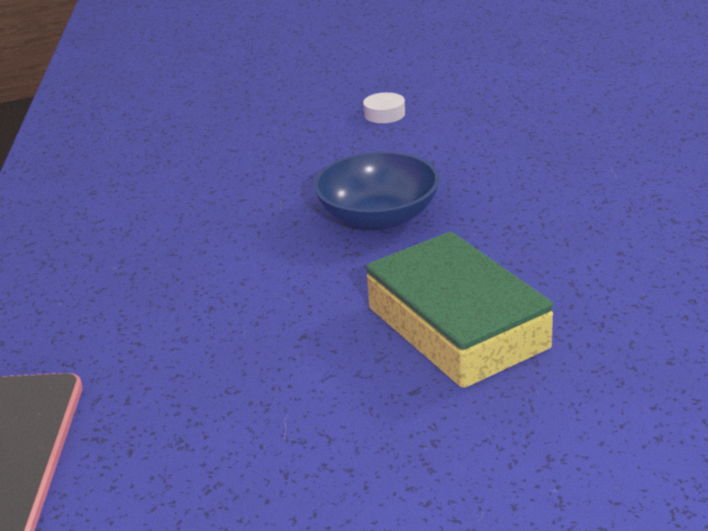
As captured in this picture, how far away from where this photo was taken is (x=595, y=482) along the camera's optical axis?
1.788 feet

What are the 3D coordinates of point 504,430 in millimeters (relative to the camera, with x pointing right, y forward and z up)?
(81, 582, -89)

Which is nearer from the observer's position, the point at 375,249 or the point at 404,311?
the point at 404,311

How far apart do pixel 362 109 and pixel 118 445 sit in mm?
440

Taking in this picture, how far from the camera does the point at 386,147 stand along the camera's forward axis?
0.88 meters

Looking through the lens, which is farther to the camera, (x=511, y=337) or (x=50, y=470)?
(x=511, y=337)

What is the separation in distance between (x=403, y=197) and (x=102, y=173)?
0.826 feet

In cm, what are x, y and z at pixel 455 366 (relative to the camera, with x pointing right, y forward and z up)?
(5.7, 61.0, -5.7)

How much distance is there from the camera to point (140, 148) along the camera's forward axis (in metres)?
0.91

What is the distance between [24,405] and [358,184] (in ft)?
1.00

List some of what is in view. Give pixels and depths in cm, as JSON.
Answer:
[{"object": "bowl", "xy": [377, 188], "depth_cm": 80.6}]

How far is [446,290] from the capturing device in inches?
25.15

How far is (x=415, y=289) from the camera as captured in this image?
0.64m

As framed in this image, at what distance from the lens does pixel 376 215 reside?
73.6cm

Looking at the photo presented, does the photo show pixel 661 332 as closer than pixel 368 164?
Yes

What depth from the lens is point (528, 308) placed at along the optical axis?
61.7 centimetres

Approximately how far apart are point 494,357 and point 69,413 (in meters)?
0.24

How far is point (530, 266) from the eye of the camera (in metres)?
0.71
